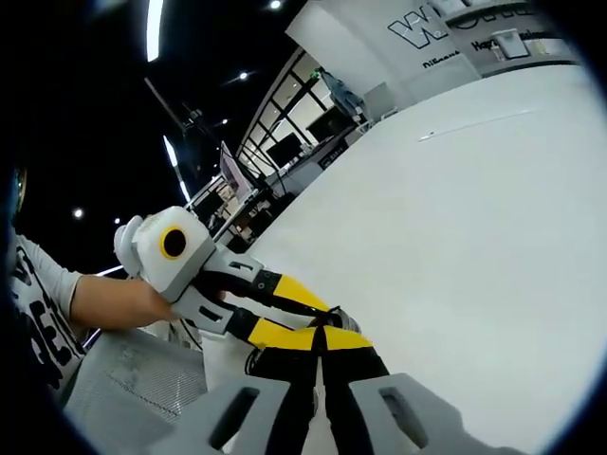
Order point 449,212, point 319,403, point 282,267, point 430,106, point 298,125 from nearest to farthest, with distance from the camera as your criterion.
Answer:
point 319,403, point 449,212, point 282,267, point 430,106, point 298,125

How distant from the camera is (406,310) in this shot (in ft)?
0.41

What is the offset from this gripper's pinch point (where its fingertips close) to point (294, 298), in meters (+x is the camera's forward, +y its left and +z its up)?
(0.026, 0.018, 0.011)

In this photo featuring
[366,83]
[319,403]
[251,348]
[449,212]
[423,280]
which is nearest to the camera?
[319,403]

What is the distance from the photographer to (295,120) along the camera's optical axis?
11.771 feet

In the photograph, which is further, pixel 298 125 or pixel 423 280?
pixel 298 125

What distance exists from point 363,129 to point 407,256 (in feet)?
7.61

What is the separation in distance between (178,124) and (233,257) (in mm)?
544

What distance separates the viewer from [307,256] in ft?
0.99

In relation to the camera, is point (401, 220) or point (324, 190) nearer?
point (401, 220)

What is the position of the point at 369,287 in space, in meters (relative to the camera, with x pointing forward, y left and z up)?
(0.168, -0.050, -0.048)

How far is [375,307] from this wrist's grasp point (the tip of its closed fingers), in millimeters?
50

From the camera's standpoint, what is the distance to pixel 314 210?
1.488 feet

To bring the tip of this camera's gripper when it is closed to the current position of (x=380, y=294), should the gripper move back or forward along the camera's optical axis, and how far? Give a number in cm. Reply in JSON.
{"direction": "forward", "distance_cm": 2.8}

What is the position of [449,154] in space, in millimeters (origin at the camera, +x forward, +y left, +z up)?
(232, -202, 116)

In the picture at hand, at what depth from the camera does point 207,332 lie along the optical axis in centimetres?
13.1

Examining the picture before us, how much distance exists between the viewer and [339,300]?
0.595 feet

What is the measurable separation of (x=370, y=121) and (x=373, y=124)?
0.05 m

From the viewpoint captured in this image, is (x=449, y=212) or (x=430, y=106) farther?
(x=430, y=106)

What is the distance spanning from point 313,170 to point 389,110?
1.15 meters

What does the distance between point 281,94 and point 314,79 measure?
0.85 metres

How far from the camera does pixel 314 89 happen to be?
2875 mm

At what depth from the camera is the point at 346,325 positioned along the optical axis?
0.427 feet

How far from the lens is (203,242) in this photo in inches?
6.61

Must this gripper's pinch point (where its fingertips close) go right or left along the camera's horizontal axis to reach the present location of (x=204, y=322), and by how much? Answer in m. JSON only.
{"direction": "left", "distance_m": 0.092}

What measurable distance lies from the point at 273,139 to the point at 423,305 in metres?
4.75

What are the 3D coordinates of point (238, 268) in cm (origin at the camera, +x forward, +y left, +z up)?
(17.5, 6.8, -3.3)
